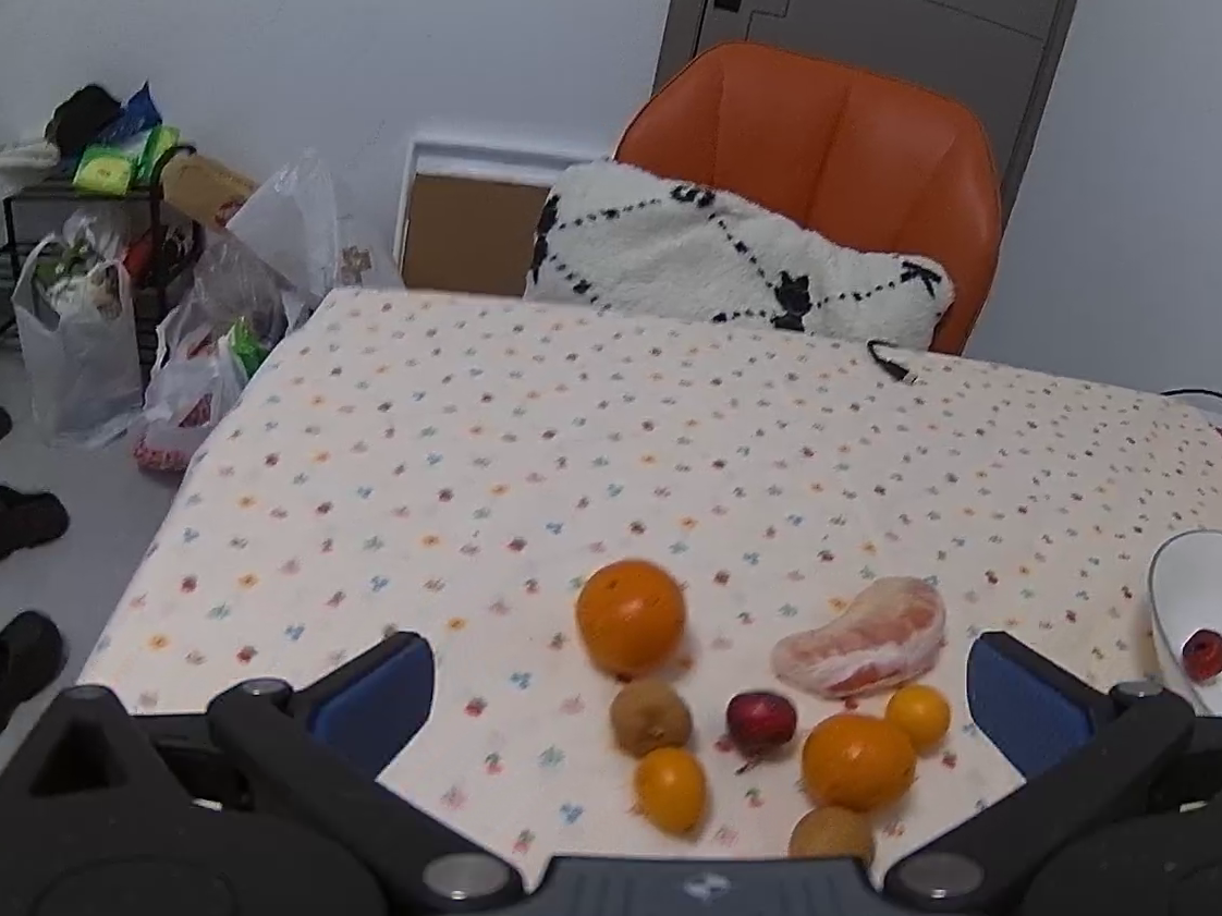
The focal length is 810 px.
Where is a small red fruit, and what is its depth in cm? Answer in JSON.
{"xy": [1205, 650], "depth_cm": 32.6}
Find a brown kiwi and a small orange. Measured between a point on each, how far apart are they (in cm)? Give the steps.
Brown kiwi: at (648, 719), depth ≈ 25.1 cm
Small orange: at (860, 764), depth ≈ 24.2 cm
Gap across the image ≈ 6.9 cm
Depth gap = 25.1 − 24.2 = 0.9 cm
Total distance = √(gap across the image² + depth gap²) = √(6.9² + 0.9²) = 7.0 cm
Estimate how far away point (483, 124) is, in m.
1.54
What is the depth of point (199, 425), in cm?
126.1
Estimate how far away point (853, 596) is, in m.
0.35
